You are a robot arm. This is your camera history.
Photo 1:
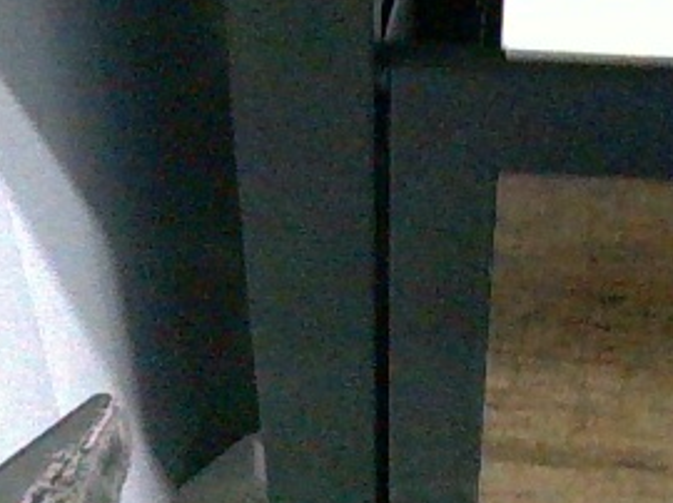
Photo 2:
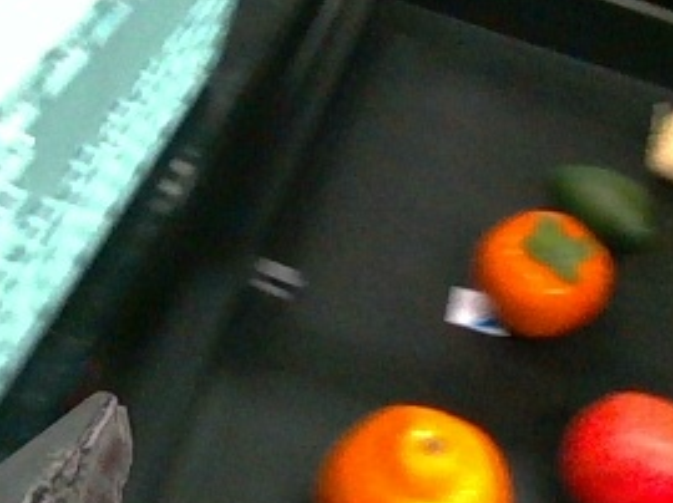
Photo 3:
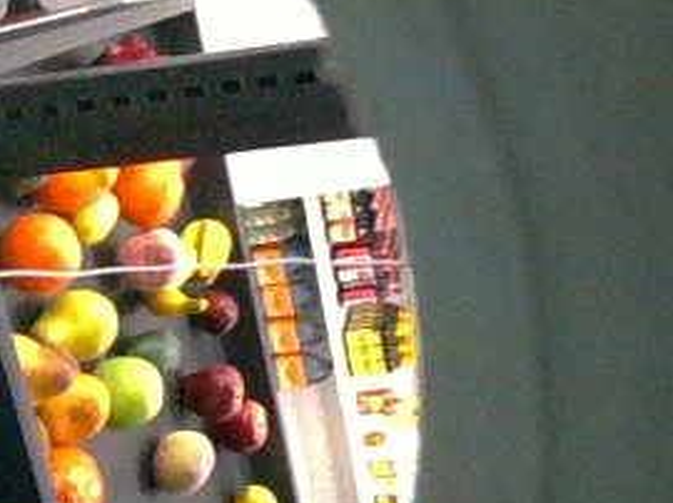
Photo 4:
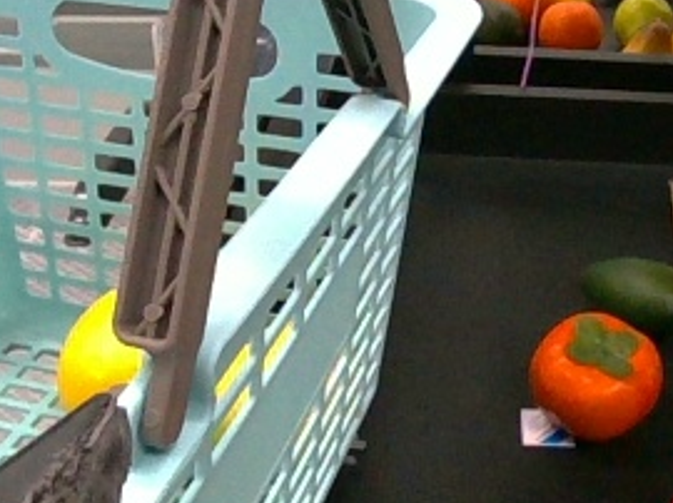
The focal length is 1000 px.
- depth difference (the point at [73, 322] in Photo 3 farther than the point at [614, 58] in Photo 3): 38.9 inches
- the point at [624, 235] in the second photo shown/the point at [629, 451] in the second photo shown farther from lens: the point at [624, 235] in the second photo shown
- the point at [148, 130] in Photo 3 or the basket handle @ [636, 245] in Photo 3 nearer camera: the basket handle @ [636, 245] in Photo 3
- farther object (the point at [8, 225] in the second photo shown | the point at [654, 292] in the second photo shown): the point at [654, 292] in the second photo shown
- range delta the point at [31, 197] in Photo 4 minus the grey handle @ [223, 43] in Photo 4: 13.2 inches
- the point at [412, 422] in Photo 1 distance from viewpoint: 11.5 inches
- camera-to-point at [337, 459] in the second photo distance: 19.9 inches
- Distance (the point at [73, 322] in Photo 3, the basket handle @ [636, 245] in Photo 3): 40.4 inches
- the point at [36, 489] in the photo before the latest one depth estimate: 33.5 inches
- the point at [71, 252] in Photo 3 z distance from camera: 39.0 inches
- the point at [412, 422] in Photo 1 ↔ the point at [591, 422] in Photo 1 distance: 2.3 inches
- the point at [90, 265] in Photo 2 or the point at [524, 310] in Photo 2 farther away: the point at [524, 310] in Photo 2
